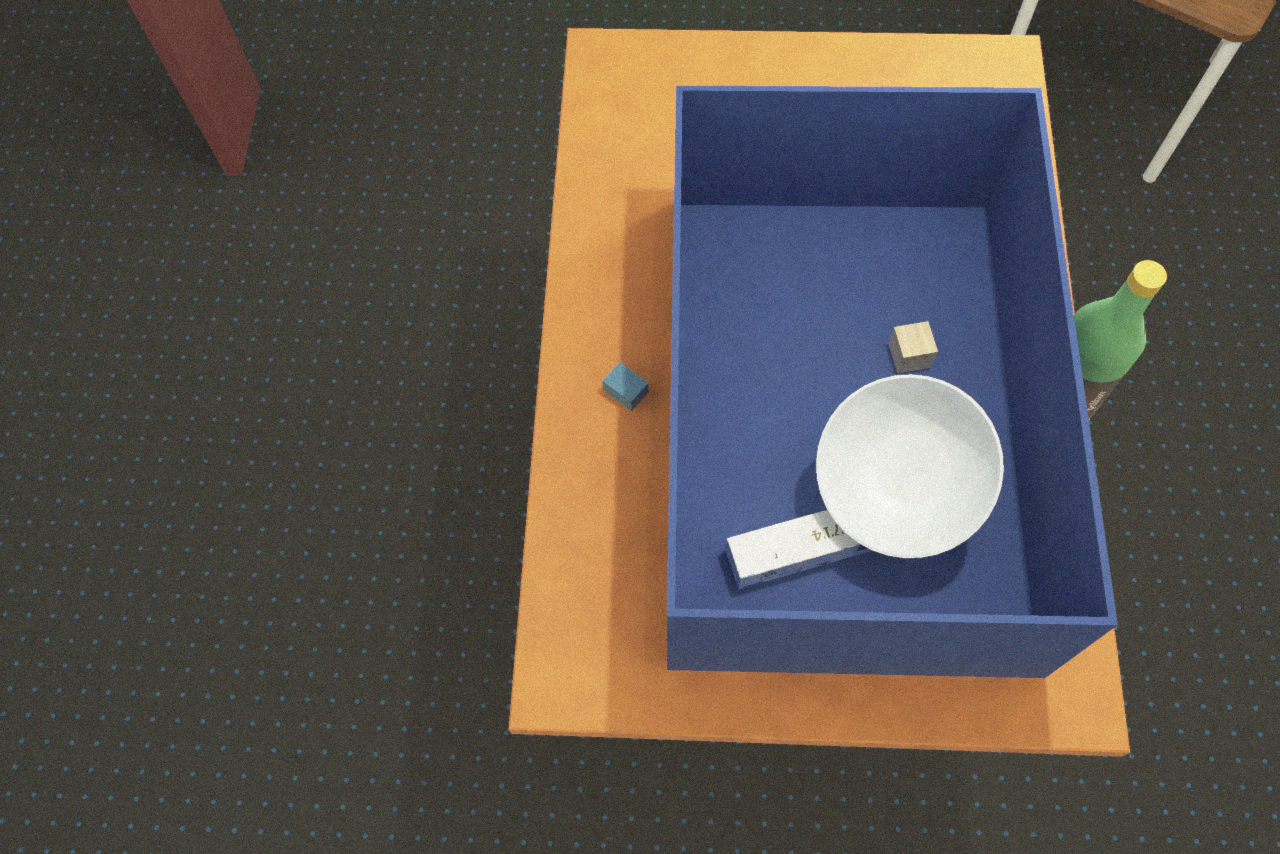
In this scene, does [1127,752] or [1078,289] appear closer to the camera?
[1127,752]

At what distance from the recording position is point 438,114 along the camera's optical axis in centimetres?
268.9

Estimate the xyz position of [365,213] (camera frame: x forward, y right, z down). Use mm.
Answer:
(2582, -603, -469)

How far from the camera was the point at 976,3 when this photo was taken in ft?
9.148

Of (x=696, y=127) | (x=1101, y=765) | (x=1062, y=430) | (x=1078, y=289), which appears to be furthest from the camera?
(x=1078, y=289)

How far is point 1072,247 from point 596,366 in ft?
4.928

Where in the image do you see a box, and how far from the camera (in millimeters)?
[789,548], 1263 millimeters

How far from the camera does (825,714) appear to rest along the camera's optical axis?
48.55 inches

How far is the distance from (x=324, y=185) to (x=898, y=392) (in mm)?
1750

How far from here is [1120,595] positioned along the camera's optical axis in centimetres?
219.6

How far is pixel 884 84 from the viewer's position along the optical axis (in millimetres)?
1570

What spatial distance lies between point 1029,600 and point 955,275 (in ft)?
1.351

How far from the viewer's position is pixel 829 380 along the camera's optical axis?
1389 millimetres

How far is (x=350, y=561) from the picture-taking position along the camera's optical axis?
7.401ft

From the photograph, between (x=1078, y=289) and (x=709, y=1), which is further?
(x=709, y=1)

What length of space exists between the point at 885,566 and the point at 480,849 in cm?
108.8

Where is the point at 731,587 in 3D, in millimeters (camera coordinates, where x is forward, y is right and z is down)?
(1288, 100, 176)

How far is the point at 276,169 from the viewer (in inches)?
103.78
